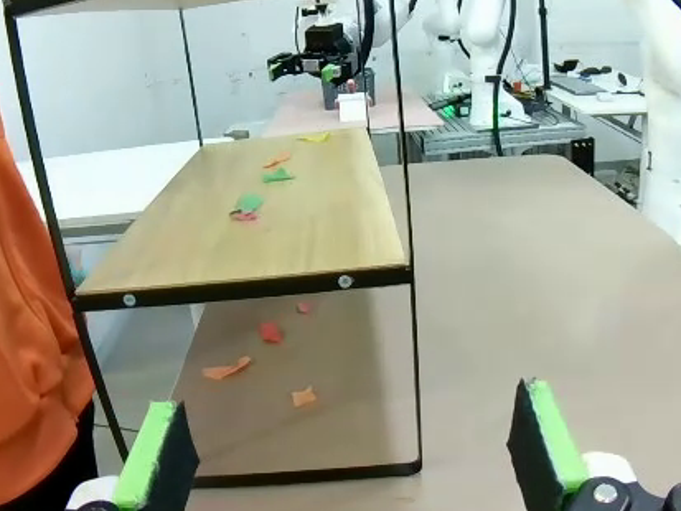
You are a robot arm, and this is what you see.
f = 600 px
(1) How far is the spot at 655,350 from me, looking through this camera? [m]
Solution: roughly 0.496 m
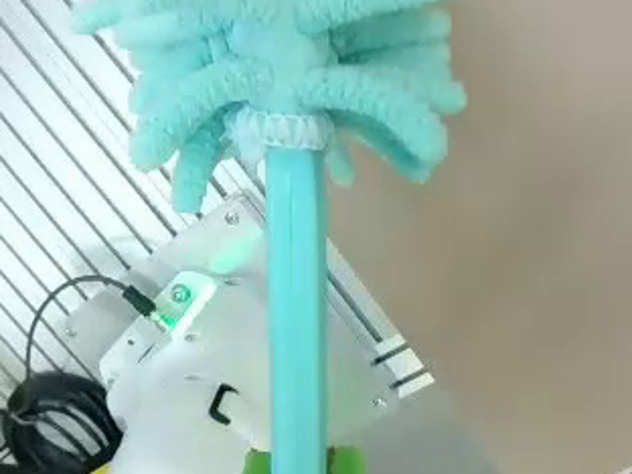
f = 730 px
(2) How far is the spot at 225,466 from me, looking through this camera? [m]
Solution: roughly 0.438 m
